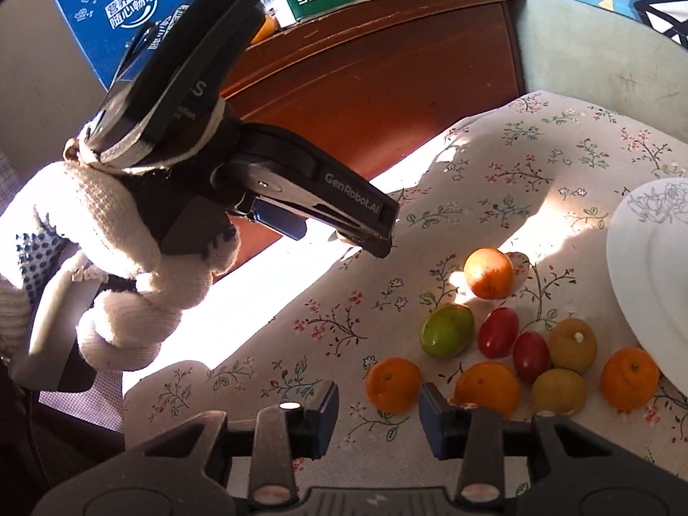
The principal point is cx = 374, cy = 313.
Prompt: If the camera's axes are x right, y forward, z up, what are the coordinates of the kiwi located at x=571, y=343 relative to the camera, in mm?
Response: (97, 156, -18)

